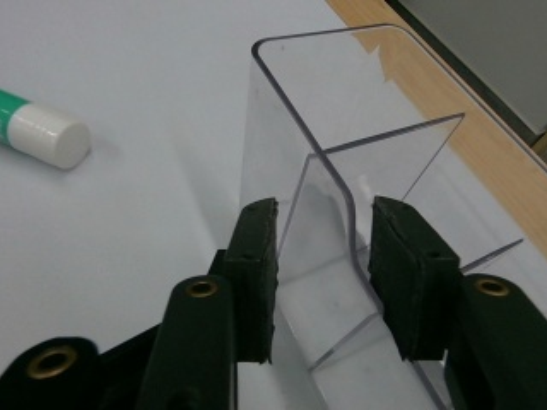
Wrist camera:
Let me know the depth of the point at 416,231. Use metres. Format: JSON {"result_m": 0.082}
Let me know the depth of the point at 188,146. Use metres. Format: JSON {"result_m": 0.219}
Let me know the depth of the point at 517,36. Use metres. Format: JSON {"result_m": 1.065}
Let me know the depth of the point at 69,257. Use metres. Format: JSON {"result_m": 0.172}
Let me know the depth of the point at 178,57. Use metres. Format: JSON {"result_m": 0.261}
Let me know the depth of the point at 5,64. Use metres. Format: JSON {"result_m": 0.234}
